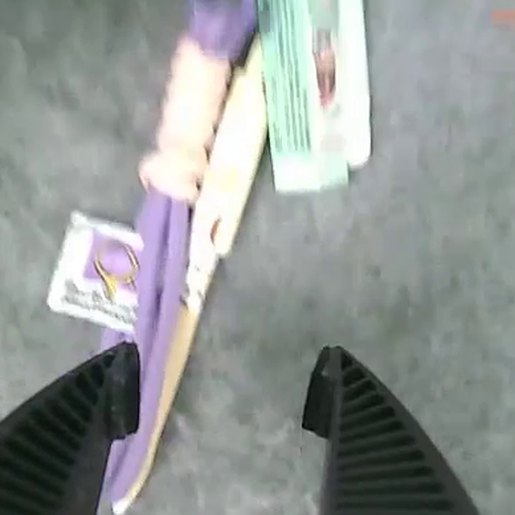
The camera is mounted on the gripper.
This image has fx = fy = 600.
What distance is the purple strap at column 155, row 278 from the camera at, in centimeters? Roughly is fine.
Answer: 17 cm.
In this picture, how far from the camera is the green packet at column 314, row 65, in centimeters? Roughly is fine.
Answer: 15 cm.
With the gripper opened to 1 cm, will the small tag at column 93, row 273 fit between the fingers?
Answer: No.
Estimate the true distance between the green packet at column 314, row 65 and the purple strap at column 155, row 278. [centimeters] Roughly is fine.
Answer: 7 cm.
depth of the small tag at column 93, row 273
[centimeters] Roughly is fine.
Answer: 18 cm.
